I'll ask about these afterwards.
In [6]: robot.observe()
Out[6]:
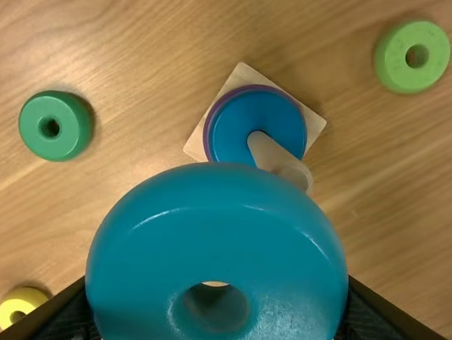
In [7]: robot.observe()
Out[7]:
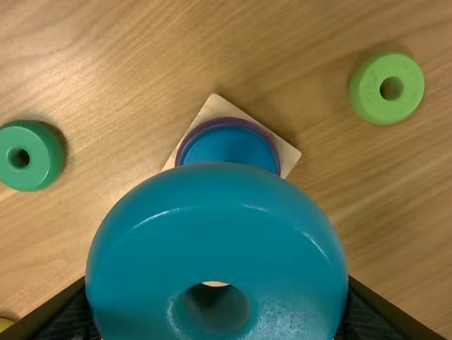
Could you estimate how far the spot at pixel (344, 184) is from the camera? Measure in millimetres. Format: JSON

{"estimate_mm": 282}

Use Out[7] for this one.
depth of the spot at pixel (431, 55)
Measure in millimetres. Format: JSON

{"estimate_mm": 265}

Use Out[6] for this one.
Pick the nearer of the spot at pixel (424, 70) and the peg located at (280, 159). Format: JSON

{"estimate": "peg located at (280, 159)"}

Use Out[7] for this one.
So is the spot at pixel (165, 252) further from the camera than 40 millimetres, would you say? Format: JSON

{"estimate": true}

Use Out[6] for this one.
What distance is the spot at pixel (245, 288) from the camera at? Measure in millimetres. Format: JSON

{"estimate_mm": 70}

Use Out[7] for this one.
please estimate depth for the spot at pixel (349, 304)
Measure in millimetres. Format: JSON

{"estimate_mm": 73}

